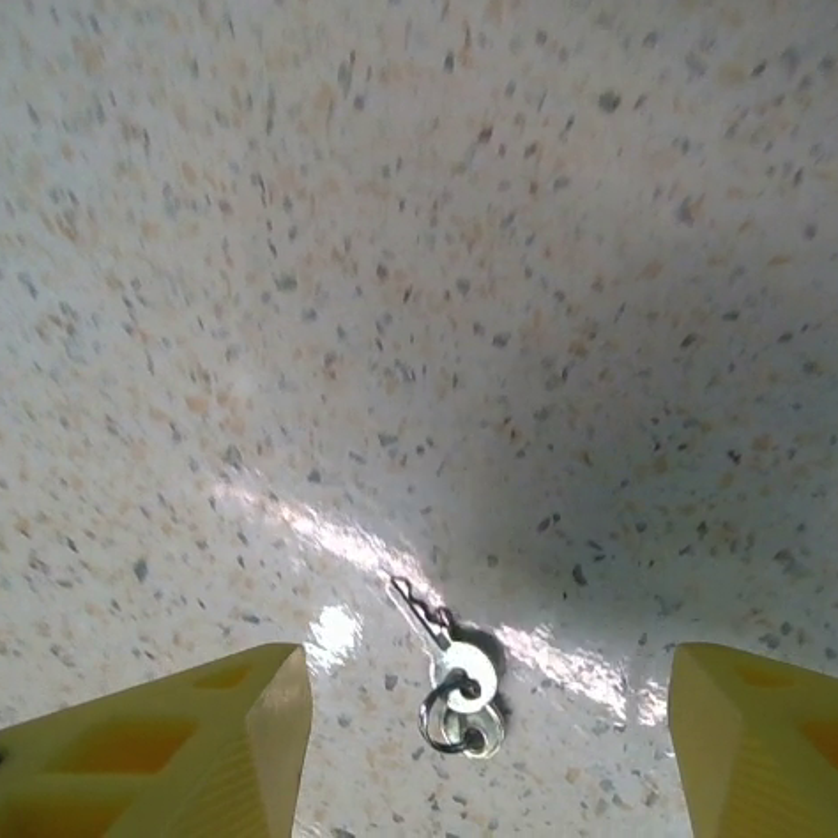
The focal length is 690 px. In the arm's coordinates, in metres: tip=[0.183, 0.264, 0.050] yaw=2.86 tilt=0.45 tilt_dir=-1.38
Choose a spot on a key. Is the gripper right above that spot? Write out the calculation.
Key: pixel (434, 624)
Spot straight below the gripper: (534, 585)
Gap right in the picture ≈ -0.020 m
Gap up in the picture ≈ -0.010 m
Picture right, in the arm's axes = (cos(yaw), sin(yaw)) = (cos(2.86), sin(2.86)) = (-0.961, 0.278)
Picture up, in the arm's axes = (-sin(yaw), cos(yaw)) = (-0.278, -0.961)
Move = gap right · picture right + gap up · picture up = -0.020 · (-0.961, 0.278) + (-0.010) · (-0.278, -0.961) = (0.022, 0.004) m
New position = tip + move = (0.183, 0.264) + (0.022, 0.004) = (0.205, 0.268) m
Length of the move = √(0.022² + 0.004²) = 0.022 m
Lined up (within 0.02 m)? 0.022 ≥ 0.02, so no
